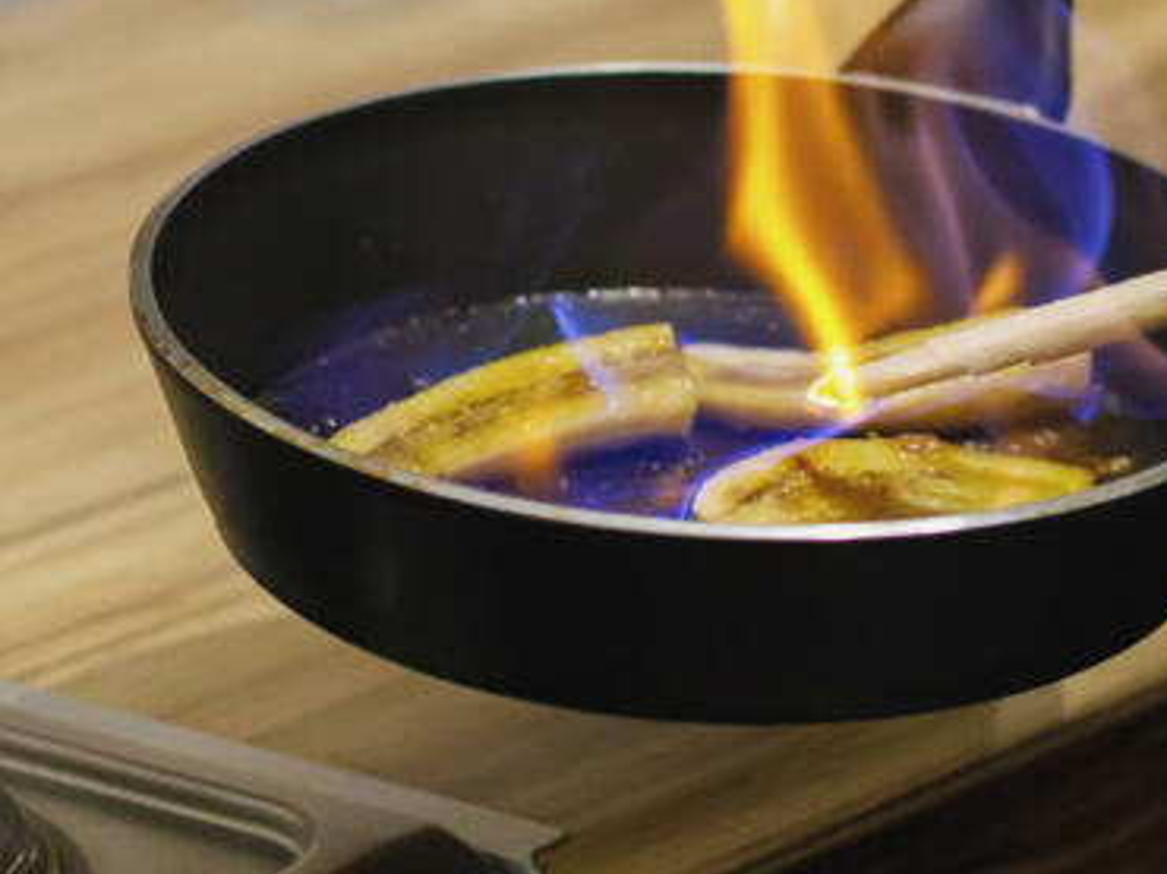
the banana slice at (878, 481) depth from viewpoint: 112 cm
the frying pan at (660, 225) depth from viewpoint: 124 cm
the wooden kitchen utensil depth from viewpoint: 111 cm
